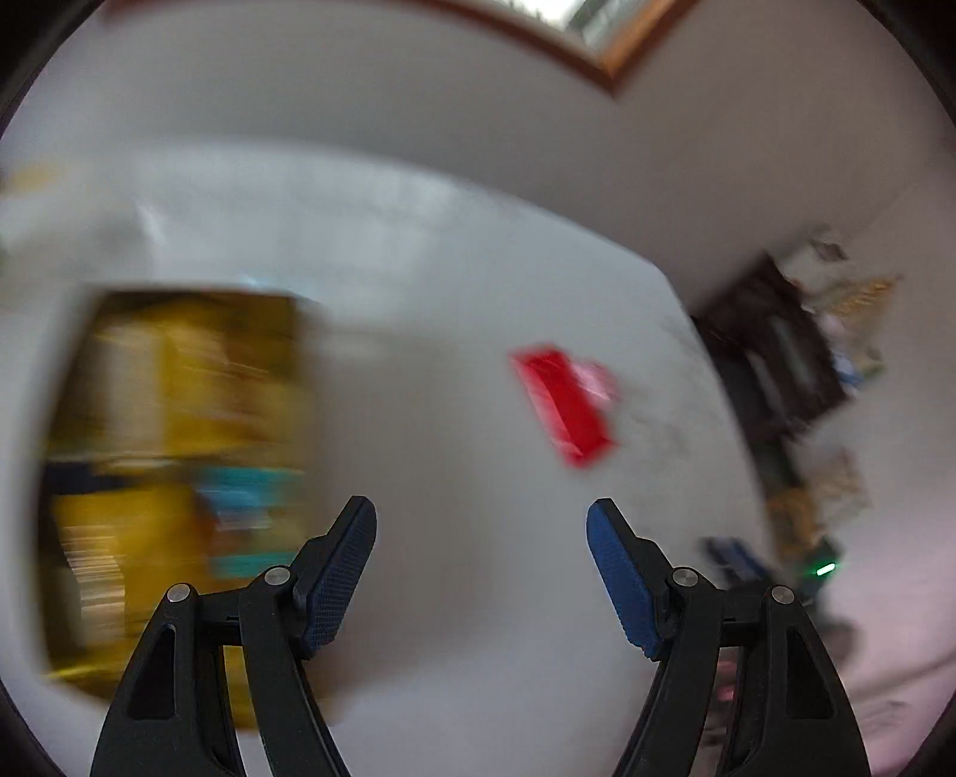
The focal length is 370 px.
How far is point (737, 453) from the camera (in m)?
0.480
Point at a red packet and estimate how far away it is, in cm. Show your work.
Position in the image: (575, 424)
Endpoints: (533, 351), (595, 460)
Apparent size = √((595 − 533)² + (460 − 351)²) = 125 px
Real size ≈ 11.1 cm
Depth = focal length × real size / apparent size = 370 × 11.1 / 125 = 32.9 cm
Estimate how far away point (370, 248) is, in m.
0.312
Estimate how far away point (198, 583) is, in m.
0.121
